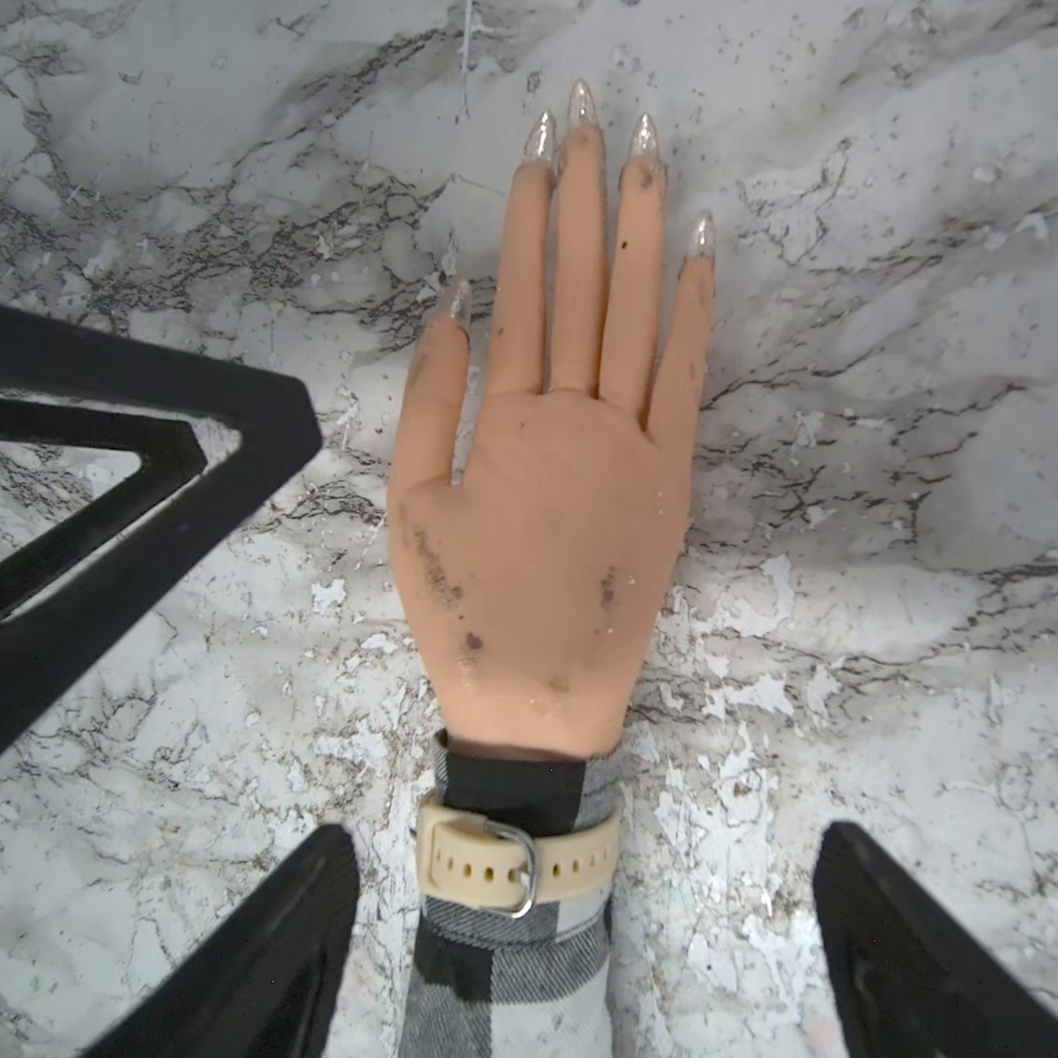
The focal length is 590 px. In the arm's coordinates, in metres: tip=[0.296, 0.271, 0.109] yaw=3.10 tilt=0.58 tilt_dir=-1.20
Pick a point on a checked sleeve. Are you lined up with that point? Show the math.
Checked sleeve: at (507, 990)
Going straight down, the gripper lands at: (650, 711)
Error right in the picture ≈ -0.029 m
Error up in the picture ≈ -0.054 m
Picture right, in the arm's axes = (cos(yaw), sin(yaw)) = (cos(3.10), sin(3.10)) = (-0.999, 0.042)
Picture up, in the arm's axes = (-sin(yaw), cos(yaw)) = (-0.042, -0.999)
Move = error right · picture right + error up · picture up = -0.029 · (-0.999, 0.042) + (-0.054) · (-0.042, -0.999) = (0.031, 0.053) m
New position = tip + move = (0.296, 0.271) + (0.031, 0.053) = (0.327, 0.324) m
Distance to move = √(0.031² + 0.053²) = 0.061 m
Lined up (within 0.02 m)? 0.061 ≥ 0.02, so no
